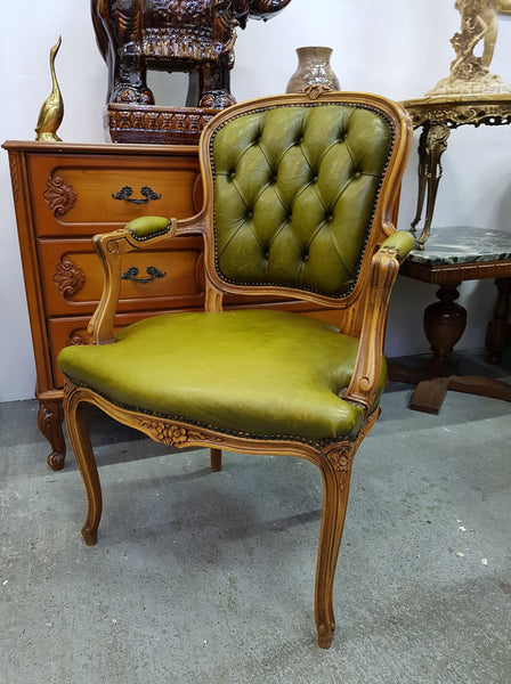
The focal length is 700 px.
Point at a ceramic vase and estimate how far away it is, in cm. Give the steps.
Location: (313, 70)
Opposite edges: (286, 91), (331, 53)
Size in the image = √((331 - 286)² + (91 - 53)²) = 59 px
True size ≈ 15.8 cm
Depth = focal length × true size / size in the image = 700 × 15.8 / 59 = 187.5 cm
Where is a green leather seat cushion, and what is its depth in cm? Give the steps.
Location: (229, 373)
Opposite edges: (58, 357), (382, 387)
Size in the image = √((382 - 58)² + (387 - 357)²) = 325 px
True size ≈ 58.3 cm
Depth = focal length × true size / size in the image = 700 × 58.3 / 325 = 125.6 cm
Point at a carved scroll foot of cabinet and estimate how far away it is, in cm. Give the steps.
Location: (53, 430)
Opposite edges: (48, 399), (58, 469)
Size in the image = √((58 - 48)² + (469 - 399)²) = 71 px
True size ≈ 17.4 cm
Depth = focal length × true size / size in the image = 700 × 17.4 / 71 = 171.5 cm
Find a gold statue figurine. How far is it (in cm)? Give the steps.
Location: (51, 106)
Opposite edges: (47, 141), (59, 35)
Size in the image = √((59 - 47)² + (141 - 35)²) = 107 px
True size ≈ 25.0 cm
Depth = focal length × true size / size in the image = 700 × 25.0 / 107 = 163.6 cm
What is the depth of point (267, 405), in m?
1.166
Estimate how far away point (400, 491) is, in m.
1.695
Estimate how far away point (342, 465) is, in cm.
117.4
